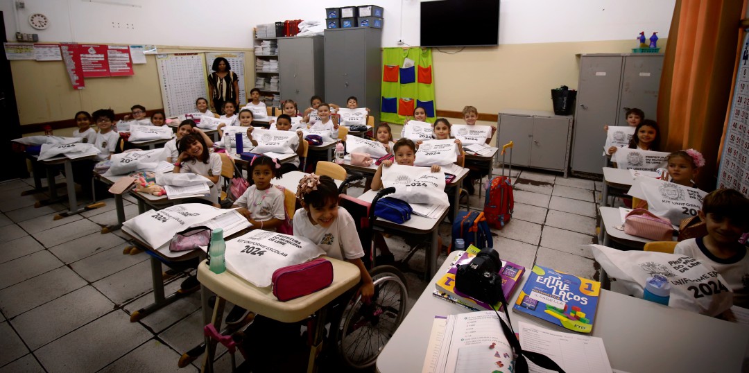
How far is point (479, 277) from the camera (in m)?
1.31
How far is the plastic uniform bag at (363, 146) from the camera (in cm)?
374.2
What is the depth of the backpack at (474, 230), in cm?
270.1
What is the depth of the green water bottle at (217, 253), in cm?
150.1
